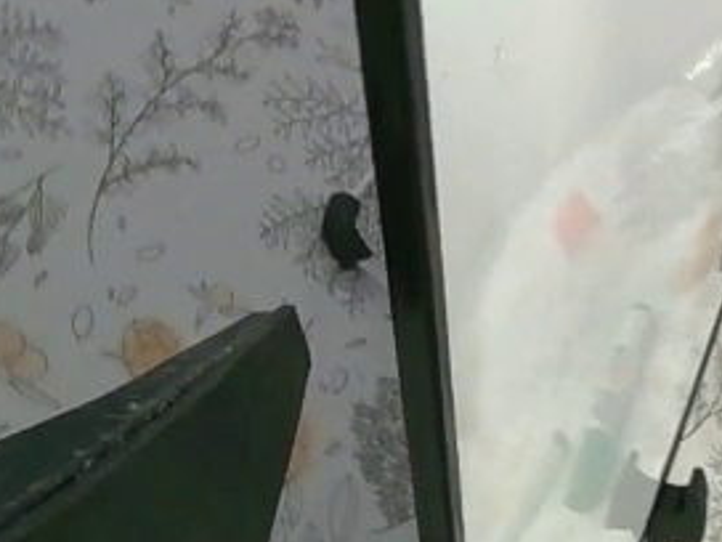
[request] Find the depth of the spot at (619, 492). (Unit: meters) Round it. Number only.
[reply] 0.32
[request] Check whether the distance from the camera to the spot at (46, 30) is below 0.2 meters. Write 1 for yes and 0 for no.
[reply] 0
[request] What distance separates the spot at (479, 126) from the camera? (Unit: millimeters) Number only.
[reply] 147
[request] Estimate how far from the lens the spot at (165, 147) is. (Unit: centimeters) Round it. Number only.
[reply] 36
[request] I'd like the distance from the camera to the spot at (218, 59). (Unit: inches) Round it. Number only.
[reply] 15
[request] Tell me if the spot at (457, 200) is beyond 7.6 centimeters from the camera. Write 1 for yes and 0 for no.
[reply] 1
